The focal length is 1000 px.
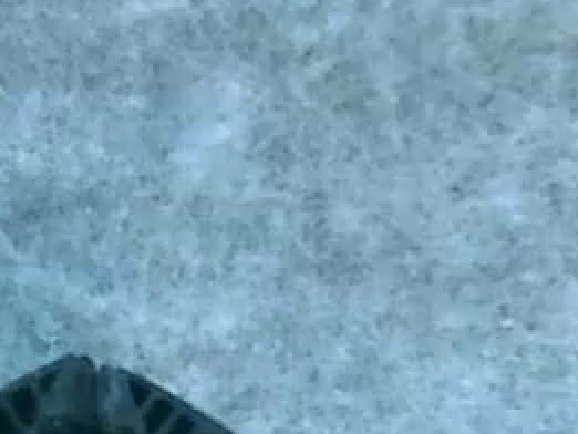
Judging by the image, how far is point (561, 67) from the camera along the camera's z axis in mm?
139

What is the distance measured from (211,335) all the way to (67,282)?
0.020 m

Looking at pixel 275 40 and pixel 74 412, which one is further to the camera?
pixel 275 40

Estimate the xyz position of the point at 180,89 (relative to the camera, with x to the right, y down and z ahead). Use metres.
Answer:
(-0.015, -0.017, 0.135)

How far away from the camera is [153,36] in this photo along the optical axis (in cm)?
13.5

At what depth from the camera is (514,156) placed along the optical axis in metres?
0.138

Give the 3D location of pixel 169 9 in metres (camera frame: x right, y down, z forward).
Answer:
(-0.016, -0.028, 0.135)

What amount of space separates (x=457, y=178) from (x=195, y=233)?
35 mm

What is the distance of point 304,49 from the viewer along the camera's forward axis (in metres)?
0.136

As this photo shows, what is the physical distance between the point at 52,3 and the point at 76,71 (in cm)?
1.0

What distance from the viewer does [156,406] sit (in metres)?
0.114

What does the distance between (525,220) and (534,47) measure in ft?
0.076

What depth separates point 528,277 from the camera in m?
0.137

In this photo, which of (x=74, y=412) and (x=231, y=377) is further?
(x=231, y=377)

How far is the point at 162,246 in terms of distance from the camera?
0.435 feet

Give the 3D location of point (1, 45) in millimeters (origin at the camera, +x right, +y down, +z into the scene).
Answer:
(-39, -24, 133)

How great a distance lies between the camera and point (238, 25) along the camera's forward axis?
13.6 cm

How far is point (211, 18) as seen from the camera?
5.33 inches

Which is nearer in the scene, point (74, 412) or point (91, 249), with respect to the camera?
point (74, 412)

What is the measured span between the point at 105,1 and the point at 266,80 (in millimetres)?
25

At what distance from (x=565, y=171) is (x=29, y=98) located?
0.072 m
